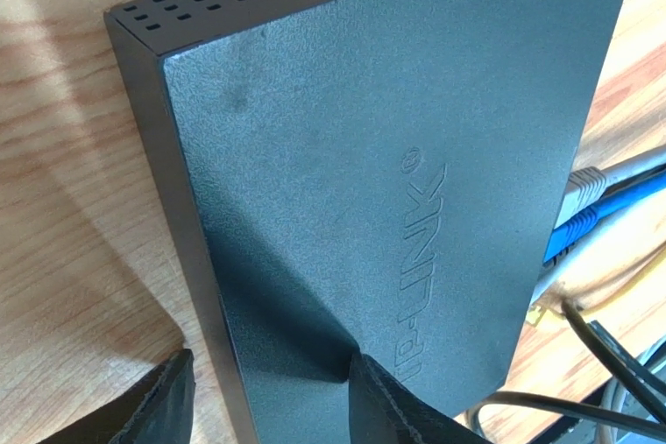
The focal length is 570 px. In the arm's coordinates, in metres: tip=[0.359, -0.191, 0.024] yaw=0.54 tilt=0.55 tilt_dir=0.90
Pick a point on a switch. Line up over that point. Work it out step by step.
Switch: at (362, 144)
Spot straight below the gripper: (269, 366)
Error right in the image ≈ 0.013 m
Error up in the image ≈ 0.064 m
Image right, in the arm's axes = (cos(yaw), sin(yaw)) = (cos(0.54), sin(0.54)) = (0.858, 0.514)
Image up, in the arm's axes = (-sin(yaw), cos(yaw)) = (-0.514, 0.858)
Move = error right * image right + error up * image up = 0.013 * (0.858, 0.514) + 0.064 * (-0.514, 0.858) = (-0.022, 0.062) m
Goal = tip + move = (0.359, -0.191) + (-0.022, 0.062) = (0.337, -0.129) m
Length of the move = sqrt((-0.022)^2 + 0.062^2) = 0.066 m
Already lined up (within 0.02 m)? 0.066 >= 0.02, so no
